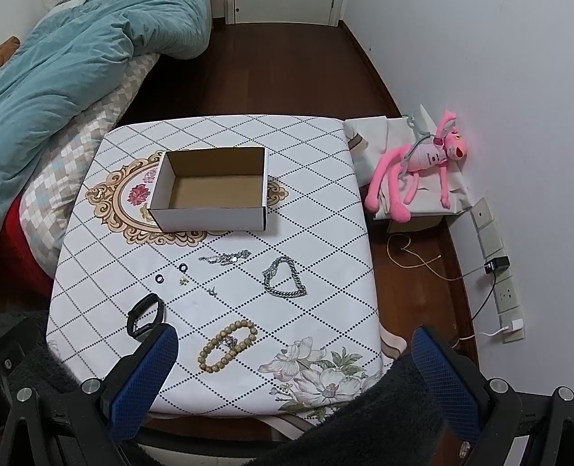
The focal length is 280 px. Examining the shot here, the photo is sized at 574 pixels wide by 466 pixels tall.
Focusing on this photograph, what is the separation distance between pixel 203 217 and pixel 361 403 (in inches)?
13.78

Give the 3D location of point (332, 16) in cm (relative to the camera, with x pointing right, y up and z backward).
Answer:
(36.0, 183.2, -181.9)

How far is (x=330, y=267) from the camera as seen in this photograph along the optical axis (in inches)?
17.14

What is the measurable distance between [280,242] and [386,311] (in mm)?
572

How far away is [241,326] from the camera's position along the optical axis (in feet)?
1.256

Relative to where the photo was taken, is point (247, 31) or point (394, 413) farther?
point (247, 31)

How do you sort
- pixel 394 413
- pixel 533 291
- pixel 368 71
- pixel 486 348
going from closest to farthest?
pixel 394 413 < pixel 533 291 < pixel 486 348 < pixel 368 71

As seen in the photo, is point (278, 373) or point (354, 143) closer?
point (278, 373)

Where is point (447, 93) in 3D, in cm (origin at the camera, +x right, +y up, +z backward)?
(57.2, 51.3, -79.5)

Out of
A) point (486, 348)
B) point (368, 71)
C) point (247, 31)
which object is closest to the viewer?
point (486, 348)

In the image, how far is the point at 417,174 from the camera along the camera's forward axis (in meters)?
0.880

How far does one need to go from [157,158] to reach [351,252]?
425mm

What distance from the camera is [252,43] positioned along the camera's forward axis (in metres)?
1.639

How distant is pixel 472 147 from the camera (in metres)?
0.726

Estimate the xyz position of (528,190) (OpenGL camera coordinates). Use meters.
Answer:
(0.619, 0.119, -0.514)

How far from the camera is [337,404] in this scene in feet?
1.110

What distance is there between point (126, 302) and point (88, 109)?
1.871 feet

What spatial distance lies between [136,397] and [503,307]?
0.890 metres

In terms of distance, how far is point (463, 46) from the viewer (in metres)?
0.641

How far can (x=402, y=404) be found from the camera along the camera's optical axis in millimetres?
282

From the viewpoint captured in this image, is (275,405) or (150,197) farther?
(150,197)

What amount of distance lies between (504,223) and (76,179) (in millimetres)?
1109

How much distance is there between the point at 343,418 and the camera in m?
0.295
